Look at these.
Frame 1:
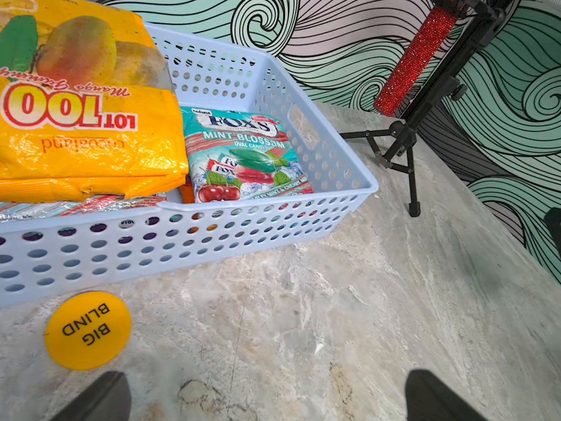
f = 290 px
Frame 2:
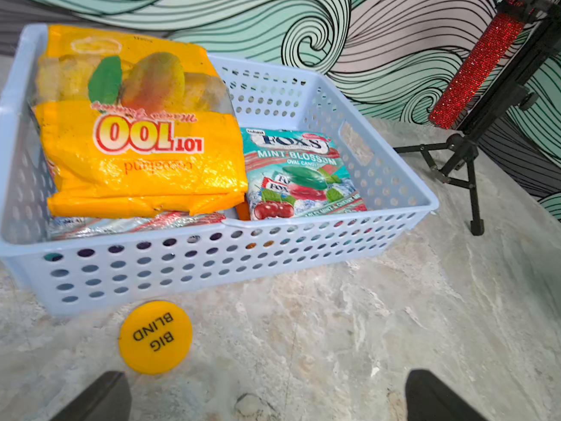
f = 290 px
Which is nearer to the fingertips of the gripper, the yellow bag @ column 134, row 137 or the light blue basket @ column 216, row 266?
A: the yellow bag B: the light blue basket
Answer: B
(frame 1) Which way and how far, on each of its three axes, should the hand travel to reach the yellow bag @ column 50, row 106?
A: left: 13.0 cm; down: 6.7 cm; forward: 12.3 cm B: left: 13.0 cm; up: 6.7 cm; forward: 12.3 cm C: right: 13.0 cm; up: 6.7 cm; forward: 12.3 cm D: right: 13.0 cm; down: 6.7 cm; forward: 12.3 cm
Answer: B
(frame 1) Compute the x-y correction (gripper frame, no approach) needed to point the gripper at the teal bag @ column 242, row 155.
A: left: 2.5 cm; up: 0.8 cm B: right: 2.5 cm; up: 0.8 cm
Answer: A
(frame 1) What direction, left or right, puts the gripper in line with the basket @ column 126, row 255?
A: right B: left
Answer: B
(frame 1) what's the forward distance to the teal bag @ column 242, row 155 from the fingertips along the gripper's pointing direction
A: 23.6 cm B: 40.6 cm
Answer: A
